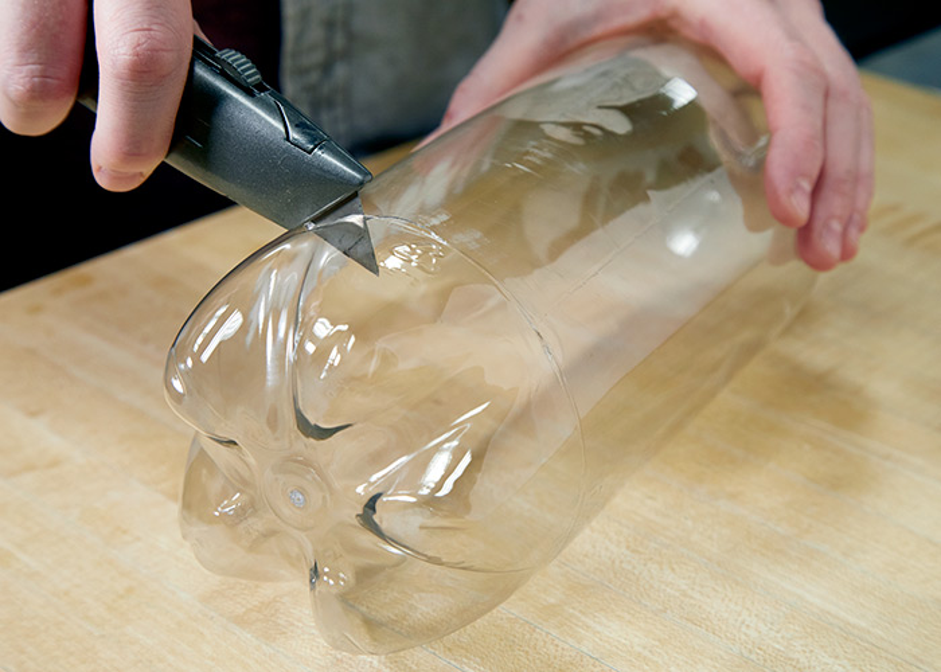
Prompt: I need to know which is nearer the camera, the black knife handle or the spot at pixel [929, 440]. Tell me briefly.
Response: The black knife handle sits closer.

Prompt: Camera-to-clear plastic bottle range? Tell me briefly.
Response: 411 mm, roughly.

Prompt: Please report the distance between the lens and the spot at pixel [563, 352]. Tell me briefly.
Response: Depth: 417 mm.

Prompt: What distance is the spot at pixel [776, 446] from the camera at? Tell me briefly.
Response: Estimated at 484 mm.

